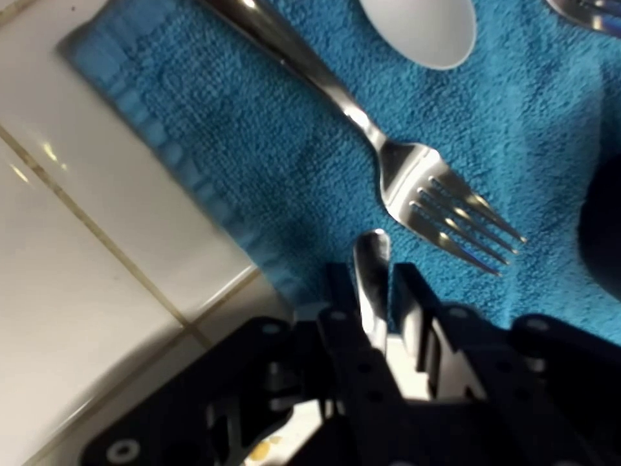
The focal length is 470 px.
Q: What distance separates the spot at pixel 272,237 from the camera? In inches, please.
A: 6.7 inches
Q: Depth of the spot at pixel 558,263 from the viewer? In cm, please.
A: 21.8 centimeters
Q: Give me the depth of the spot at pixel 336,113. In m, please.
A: 0.168 meters
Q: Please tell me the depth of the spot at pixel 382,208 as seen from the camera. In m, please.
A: 0.184 meters
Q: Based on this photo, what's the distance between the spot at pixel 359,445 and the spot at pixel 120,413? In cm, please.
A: 12.5 centimeters
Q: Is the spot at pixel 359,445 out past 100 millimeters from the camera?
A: no
